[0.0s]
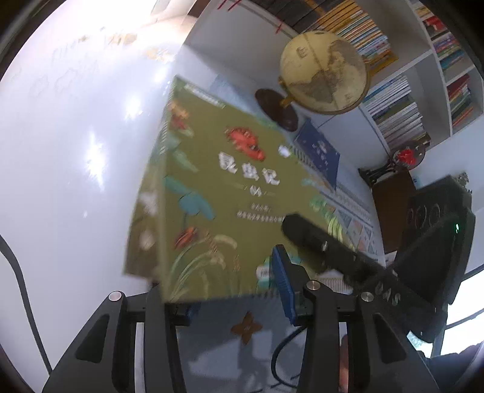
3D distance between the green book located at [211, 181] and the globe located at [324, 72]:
11.5 inches
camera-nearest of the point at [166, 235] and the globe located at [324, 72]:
the point at [166, 235]
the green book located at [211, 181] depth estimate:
4.9 inches
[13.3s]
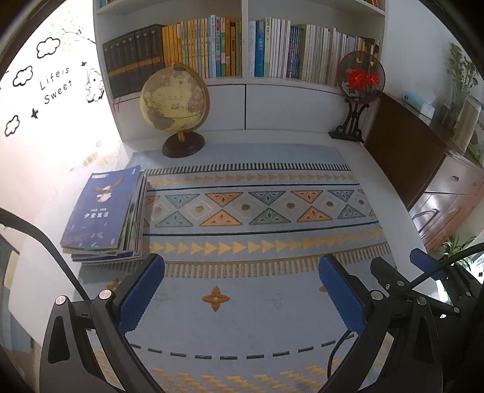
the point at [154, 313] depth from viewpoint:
9.8 inches
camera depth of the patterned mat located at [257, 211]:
15.3 inches
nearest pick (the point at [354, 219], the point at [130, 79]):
the point at [354, 219]
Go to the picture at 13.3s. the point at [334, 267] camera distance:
3.4 inches
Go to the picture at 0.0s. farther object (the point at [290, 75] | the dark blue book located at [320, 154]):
the dark blue book located at [320, 154]
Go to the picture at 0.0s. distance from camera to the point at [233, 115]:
7.9 inches
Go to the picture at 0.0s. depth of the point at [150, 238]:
4.3 inches
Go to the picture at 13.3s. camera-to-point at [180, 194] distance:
16.6 inches
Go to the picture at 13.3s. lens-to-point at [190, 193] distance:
16.6 inches
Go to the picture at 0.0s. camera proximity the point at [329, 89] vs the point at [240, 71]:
the point at [329, 89]
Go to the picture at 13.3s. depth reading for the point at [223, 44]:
17.0 inches
